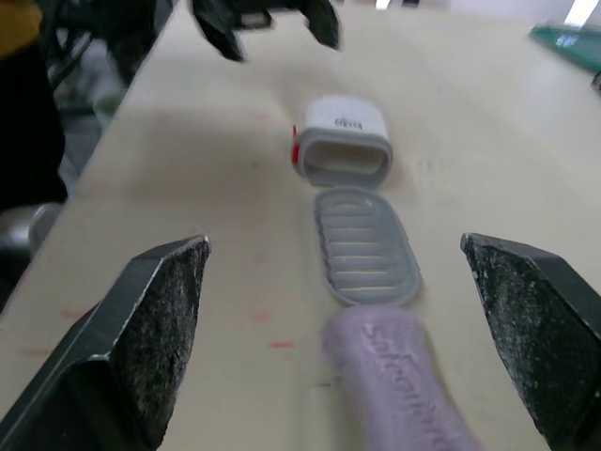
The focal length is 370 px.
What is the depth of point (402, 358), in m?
0.166
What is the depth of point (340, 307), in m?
0.194
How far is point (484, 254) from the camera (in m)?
0.093
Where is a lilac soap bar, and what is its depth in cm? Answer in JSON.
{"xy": [374, 343], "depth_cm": 17.0}
